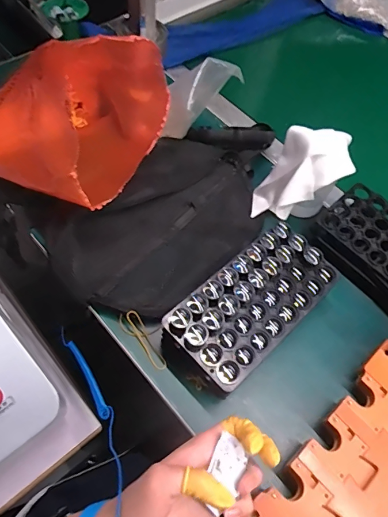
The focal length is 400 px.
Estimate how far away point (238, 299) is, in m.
0.422
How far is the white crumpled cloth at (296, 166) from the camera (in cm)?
51.4
